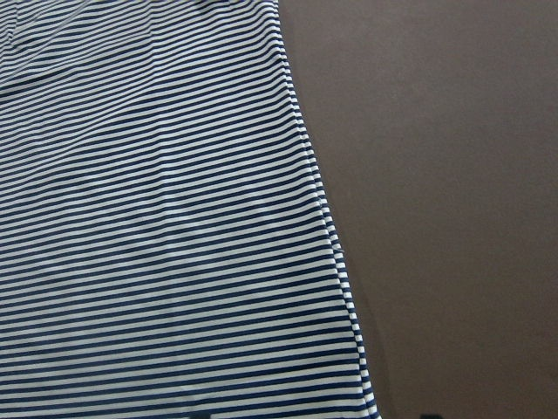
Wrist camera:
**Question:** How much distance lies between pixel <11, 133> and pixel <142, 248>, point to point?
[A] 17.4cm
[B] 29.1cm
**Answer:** [A] 17.4cm

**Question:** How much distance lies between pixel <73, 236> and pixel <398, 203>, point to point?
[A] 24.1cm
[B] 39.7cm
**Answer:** [A] 24.1cm

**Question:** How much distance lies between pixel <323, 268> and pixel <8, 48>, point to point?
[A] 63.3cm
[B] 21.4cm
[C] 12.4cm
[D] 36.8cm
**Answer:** [D] 36.8cm

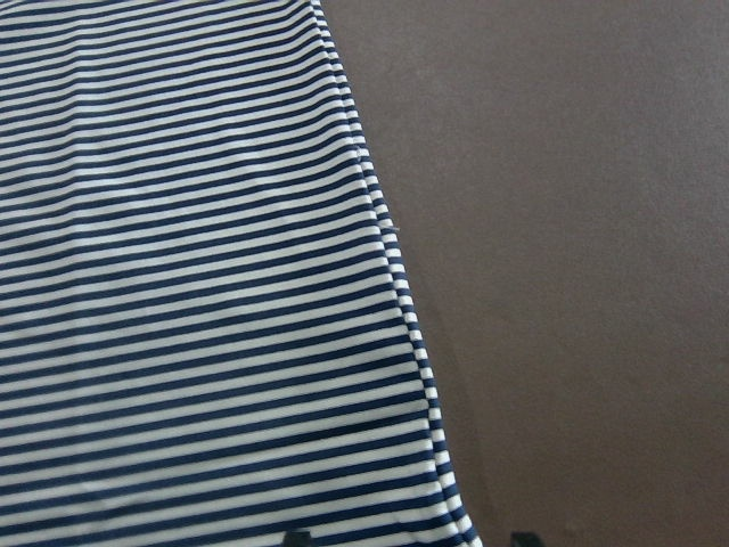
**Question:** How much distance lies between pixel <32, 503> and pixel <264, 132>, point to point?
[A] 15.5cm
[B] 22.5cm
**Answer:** [A] 15.5cm

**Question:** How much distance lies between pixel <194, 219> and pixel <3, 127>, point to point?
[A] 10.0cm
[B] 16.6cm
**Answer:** [A] 10.0cm

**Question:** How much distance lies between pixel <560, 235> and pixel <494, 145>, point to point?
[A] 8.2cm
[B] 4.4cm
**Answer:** [B] 4.4cm

